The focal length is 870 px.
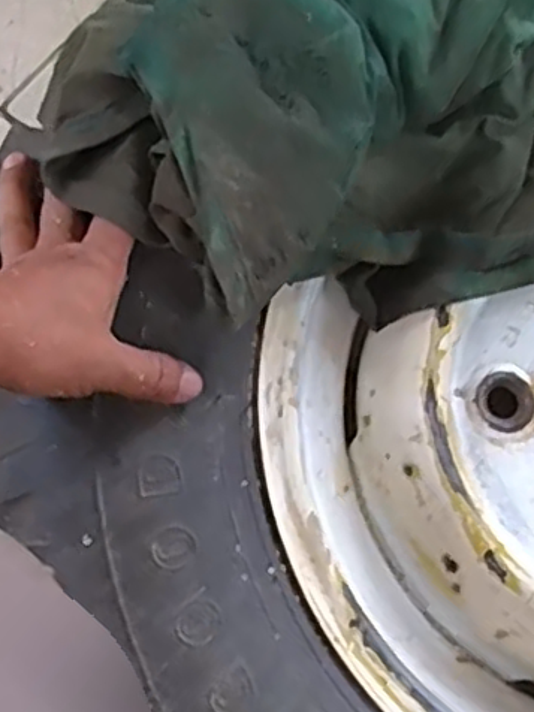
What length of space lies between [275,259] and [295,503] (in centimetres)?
12.9

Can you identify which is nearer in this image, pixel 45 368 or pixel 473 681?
pixel 45 368

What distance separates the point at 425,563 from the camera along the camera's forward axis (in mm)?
476

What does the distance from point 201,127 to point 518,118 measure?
19.7 centimetres

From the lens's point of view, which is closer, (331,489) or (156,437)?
(156,437)

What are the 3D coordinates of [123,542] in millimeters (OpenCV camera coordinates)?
(-67, 87, 411)

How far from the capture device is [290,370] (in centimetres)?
47.8

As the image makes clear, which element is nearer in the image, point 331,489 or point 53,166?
point 53,166

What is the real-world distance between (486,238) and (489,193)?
30 millimetres

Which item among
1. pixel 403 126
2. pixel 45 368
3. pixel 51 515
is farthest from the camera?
pixel 403 126

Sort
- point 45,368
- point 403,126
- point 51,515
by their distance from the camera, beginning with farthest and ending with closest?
point 403,126 > point 51,515 > point 45,368

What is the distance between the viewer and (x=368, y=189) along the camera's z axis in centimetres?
48.9

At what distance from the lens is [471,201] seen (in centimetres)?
49.7

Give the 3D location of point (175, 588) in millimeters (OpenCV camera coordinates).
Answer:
(-42, 108, 410)

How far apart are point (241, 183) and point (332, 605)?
0.22 metres

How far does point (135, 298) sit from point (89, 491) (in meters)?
0.10

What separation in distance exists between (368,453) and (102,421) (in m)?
0.16

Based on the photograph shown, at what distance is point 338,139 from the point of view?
1.370ft

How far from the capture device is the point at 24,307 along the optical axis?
1.193 feet

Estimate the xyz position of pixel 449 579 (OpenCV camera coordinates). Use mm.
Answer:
(96, 118, 467)

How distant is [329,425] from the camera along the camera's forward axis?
50.6 centimetres

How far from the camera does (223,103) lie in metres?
0.41

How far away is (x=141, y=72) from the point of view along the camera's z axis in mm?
421
